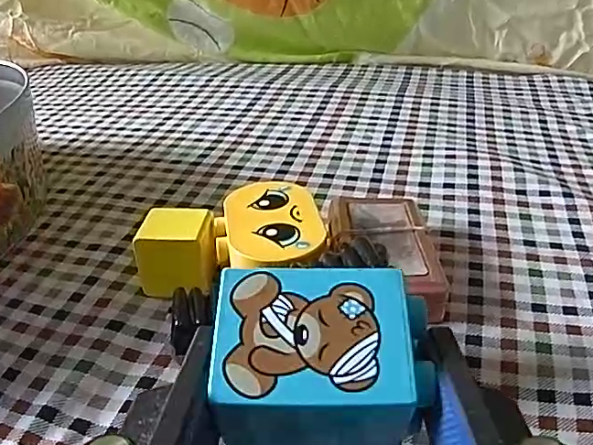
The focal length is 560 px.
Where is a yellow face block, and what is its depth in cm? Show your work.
Position in the image: (270, 221)
Edge pixels: (220, 227), (321, 220)
Size in pixels = √((321 − 220)² + (227 − 220)²) = 101 px
Physical size ≈ 4.0 cm
Distance = focal length × physical size ÷ size in pixels = 560 × 4.0 ÷ 101 = 22.2 cm
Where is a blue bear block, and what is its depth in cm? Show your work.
Position in the image: (311, 374)
Edge pixels: (211, 363), (415, 363)
Size in pixels = 415 − 211 = 204 px
Physical size ≈ 3.7 cm
Distance = focal length × physical size ÷ size in pixels = 560 × 3.7 ÷ 204 = 10.2 cm
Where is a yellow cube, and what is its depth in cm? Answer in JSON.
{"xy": [174, 245], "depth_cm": 21.5}
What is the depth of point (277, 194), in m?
0.24
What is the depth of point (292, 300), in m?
0.11
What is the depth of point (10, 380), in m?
0.18
